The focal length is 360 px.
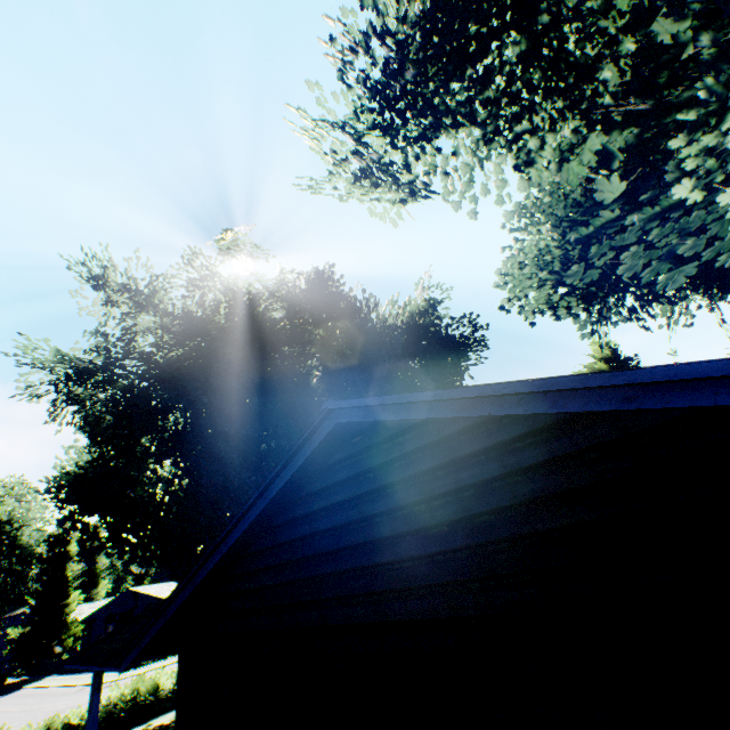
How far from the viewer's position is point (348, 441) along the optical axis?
4.28 metres

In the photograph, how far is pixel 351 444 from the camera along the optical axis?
4230 mm

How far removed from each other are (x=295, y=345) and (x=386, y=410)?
60.3 ft

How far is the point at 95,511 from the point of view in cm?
1578

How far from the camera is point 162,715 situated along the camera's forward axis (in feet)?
54.0

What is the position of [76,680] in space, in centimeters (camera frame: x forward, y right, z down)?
(3077, -2428, 2658)

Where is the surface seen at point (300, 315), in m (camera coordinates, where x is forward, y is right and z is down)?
(24.03, -4.24, -3.27)

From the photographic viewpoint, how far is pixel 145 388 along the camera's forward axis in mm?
17219

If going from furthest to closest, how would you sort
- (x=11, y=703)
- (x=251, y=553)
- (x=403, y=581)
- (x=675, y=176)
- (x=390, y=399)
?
(x=11, y=703) → (x=675, y=176) → (x=251, y=553) → (x=403, y=581) → (x=390, y=399)

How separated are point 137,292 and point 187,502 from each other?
10.9 meters

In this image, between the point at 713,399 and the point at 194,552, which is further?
the point at 194,552

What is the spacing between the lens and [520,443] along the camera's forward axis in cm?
290

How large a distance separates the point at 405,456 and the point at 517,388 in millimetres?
1590

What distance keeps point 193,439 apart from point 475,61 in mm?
17880

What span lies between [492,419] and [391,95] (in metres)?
8.28

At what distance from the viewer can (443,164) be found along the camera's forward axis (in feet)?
34.1

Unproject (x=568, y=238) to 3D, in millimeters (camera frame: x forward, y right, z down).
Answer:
(11609, 6476, -4009)

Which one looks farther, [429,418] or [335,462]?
[335,462]

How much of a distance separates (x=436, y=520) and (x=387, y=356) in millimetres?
17782

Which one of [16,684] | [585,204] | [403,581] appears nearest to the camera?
[403,581]

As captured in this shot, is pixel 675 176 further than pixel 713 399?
Yes

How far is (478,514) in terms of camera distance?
3.01 m

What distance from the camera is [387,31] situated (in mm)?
5562
